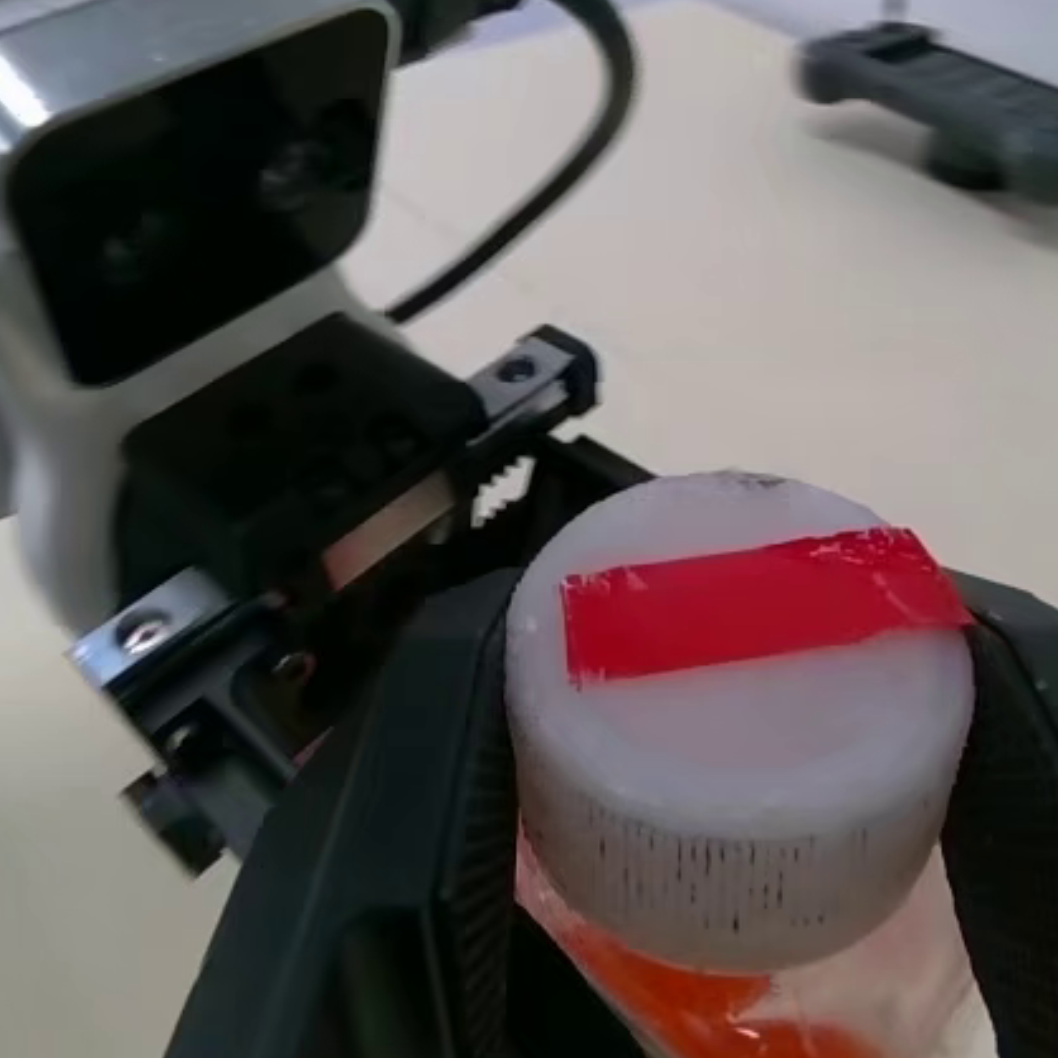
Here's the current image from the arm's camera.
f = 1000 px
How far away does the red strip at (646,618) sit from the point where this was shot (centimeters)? 7.9 centimeters or so.
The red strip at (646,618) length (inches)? That's around 1.2 inches.
